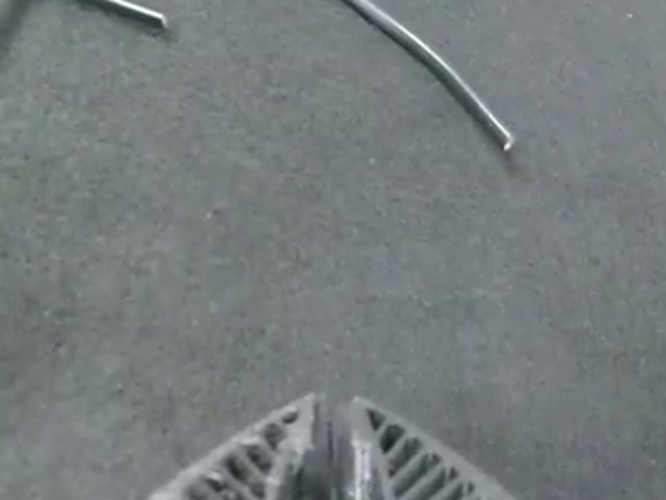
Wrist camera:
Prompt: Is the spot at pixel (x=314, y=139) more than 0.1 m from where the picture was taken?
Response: yes

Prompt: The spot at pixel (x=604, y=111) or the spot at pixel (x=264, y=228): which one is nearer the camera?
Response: the spot at pixel (x=264, y=228)

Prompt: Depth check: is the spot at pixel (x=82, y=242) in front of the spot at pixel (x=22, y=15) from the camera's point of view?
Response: yes

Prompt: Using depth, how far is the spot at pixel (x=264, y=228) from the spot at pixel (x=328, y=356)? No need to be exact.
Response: 0.04 m

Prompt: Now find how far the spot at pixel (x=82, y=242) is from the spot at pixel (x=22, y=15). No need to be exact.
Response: 0.07 m

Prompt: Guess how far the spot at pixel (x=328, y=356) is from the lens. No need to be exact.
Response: 0.19 m

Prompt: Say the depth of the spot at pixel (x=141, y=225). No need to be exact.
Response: 0.20 m

